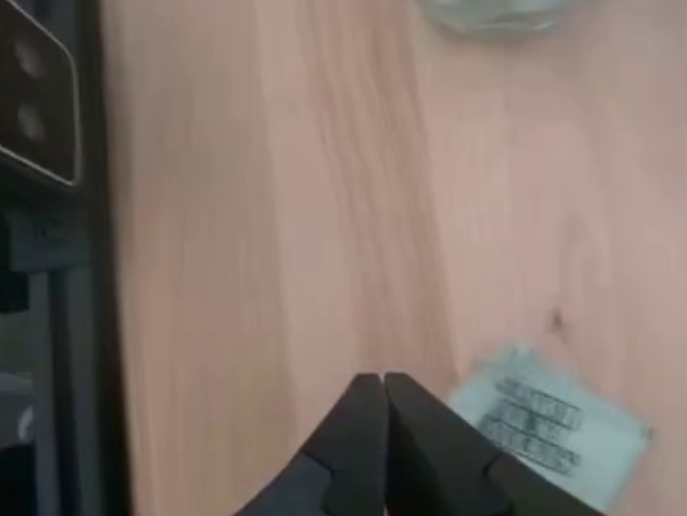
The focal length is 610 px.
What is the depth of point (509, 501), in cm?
6.2
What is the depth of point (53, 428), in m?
0.17
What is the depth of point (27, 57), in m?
0.15
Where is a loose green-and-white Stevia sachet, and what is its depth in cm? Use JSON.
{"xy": [544, 422], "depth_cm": 16.2}
